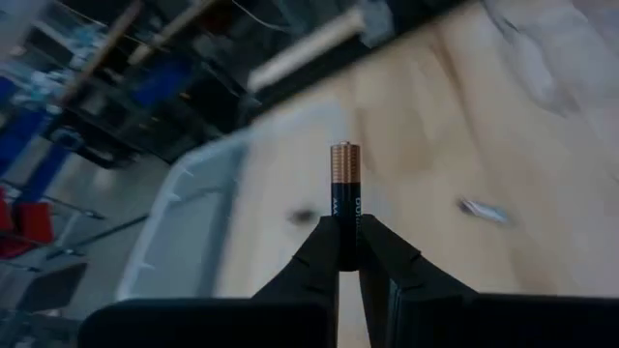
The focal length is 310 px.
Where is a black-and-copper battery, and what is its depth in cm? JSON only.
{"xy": [344, 151], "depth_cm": 10.9}
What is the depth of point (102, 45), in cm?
285.5
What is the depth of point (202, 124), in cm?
259.8
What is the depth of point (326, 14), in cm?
262.5
